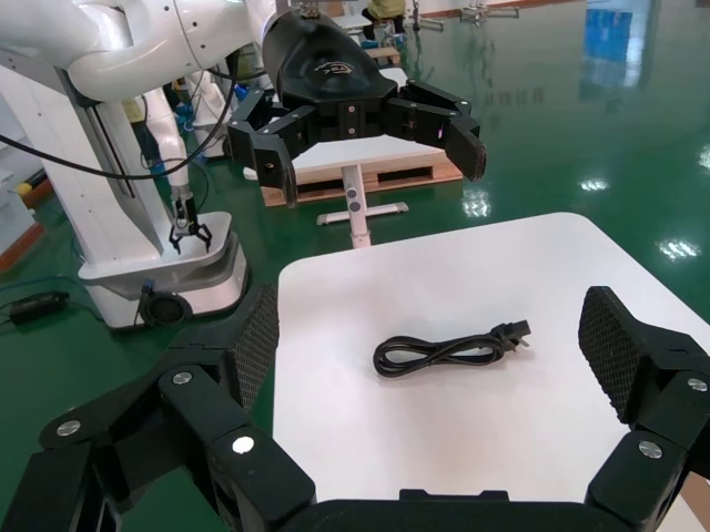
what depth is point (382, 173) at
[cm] 267.8 cm
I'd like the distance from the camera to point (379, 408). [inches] 22.0 in
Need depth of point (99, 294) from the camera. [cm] 197.7 cm
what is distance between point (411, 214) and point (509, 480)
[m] 1.901 m
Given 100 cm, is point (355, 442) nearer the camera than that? yes
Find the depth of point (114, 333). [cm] 208.7 cm
